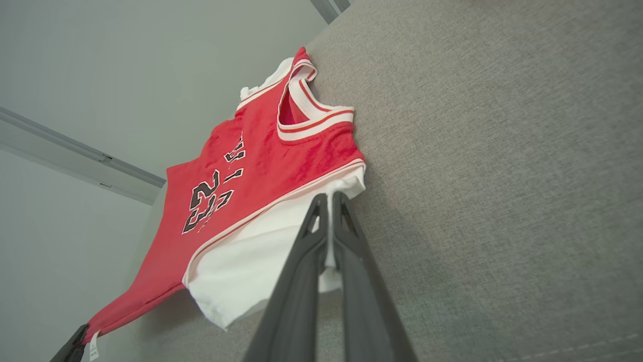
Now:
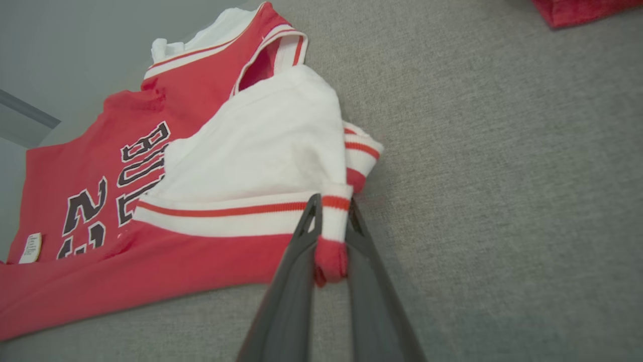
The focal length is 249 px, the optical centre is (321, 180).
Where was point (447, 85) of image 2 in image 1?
[451, 54]
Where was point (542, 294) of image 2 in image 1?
[538, 152]
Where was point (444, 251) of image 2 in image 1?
[466, 149]
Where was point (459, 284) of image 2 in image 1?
[480, 164]
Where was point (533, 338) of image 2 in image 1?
[537, 180]
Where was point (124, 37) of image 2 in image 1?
[208, 105]
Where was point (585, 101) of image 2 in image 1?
[547, 32]
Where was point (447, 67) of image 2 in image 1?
[449, 43]
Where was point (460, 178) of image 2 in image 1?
[470, 104]
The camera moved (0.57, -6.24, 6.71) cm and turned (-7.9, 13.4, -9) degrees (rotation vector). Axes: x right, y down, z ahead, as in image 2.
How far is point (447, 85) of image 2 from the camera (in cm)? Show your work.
Same point in image 1: (451, 54)
Lens distortion: small
Without the rotation = (451, 54) rotated by (7.9, -13.4, 9) degrees = (410, 41)
Shift in y = 41 - 85 = -44 px
Pixels from centre = 41 - 180 = -139 px
Depth = (focal length * move down - pixels from centre * move ahead) / shift = (249 * (-6.24) - (-139) * 6.71) / (-44) = (-1553.76 - (-932.69)) / (-44) = -621.07 / (-44) = 14.1 cm
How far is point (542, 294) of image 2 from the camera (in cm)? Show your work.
Same point in image 1: (538, 152)
Lens distortion: too large to triangulate
Depth by eye ≈ 9.1 cm
